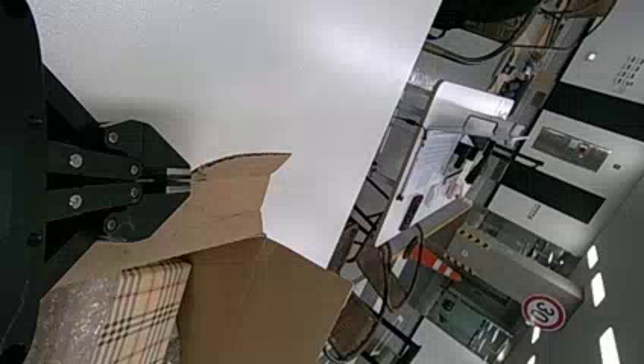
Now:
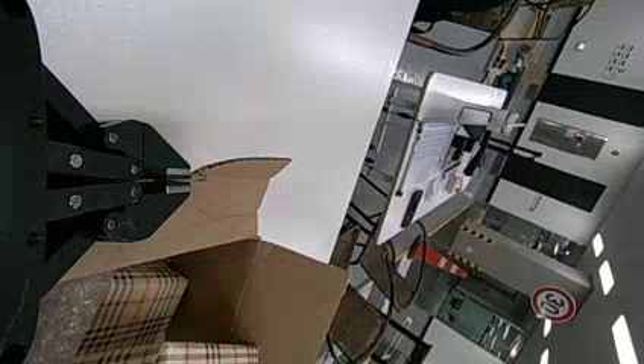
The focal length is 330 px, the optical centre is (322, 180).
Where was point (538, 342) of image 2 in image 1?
[526, 348]
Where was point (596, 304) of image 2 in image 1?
[585, 315]
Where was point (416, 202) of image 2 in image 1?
[416, 206]
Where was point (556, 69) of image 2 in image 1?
[564, 78]
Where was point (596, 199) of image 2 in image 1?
[594, 211]
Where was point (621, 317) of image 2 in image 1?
[609, 330]
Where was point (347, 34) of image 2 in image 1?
[363, 50]
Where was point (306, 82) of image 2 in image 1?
[320, 96]
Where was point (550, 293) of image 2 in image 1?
[541, 302]
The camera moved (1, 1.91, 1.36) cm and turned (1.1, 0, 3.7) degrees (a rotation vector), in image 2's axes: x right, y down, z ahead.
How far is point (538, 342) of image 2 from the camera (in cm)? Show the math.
Match in image 1: (526, 348)
Lens distortion: small
With the camera's turn undone = (526, 348) rotated by (-1.1, 0, -3.7) degrees = (539, 342)
Parallax in x = 539 - 538 = 1 px, too small to triangulate
Estimated depth ≈ 722.1 cm
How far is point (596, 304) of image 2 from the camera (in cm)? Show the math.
Match in image 1: (585, 315)
Lens distortion: small
With the camera's turn undone = (585, 315) rotated by (-1.1, 0, -3.7) degrees = (595, 305)
Parallax in x = 595 - 596 = -1 px, too small to triangulate
Estimated depth ≈ 557.9 cm
